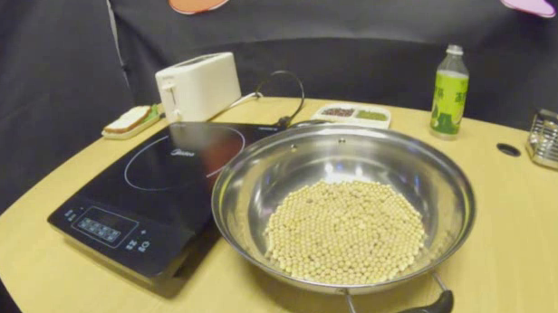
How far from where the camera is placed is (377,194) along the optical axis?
359mm

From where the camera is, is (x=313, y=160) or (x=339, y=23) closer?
(x=313, y=160)

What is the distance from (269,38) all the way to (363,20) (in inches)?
11.08

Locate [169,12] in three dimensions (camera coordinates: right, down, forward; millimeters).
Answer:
(-382, -594, 856)

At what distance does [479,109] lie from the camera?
682 millimetres

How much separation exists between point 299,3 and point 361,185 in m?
0.665

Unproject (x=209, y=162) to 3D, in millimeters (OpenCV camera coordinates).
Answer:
(-99, 7, 408)

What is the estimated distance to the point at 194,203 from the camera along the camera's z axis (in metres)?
0.323

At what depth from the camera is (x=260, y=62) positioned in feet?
2.873

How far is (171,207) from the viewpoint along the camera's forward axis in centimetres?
31.9

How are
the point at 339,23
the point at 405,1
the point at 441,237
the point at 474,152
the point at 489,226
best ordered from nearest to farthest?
the point at 441,237 < the point at 489,226 < the point at 474,152 < the point at 405,1 < the point at 339,23

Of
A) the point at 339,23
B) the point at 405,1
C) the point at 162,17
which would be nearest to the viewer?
the point at 405,1

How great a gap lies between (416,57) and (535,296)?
2.332 ft

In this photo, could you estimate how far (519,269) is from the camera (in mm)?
221

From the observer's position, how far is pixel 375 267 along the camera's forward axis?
25.8 cm

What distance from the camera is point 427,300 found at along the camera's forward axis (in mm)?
216

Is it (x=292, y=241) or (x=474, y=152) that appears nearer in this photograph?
(x=292, y=241)

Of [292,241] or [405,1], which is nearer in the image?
[292,241]

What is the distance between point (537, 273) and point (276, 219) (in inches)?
13.02

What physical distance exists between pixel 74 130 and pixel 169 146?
0.645 metres

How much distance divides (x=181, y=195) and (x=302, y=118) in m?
0.396

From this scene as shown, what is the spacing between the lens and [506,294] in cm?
19.7

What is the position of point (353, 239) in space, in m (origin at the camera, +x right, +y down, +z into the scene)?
(0.082, 0.102, 0.298)
